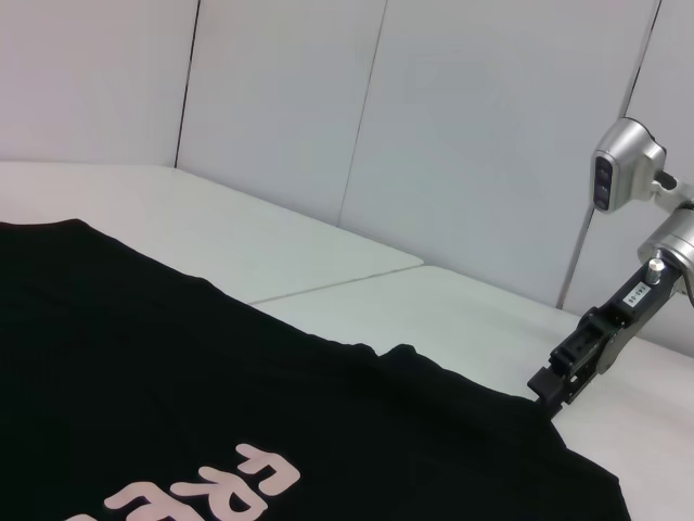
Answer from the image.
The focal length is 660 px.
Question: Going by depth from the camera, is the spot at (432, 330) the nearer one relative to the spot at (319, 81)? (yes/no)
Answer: Yes.

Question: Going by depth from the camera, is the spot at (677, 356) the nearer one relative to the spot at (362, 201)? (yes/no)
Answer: Yes.

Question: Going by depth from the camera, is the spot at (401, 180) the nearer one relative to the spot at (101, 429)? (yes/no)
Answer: No.

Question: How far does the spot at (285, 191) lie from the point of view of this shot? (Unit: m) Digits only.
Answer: 1.144

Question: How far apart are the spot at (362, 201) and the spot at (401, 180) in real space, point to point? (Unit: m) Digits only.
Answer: 0.077

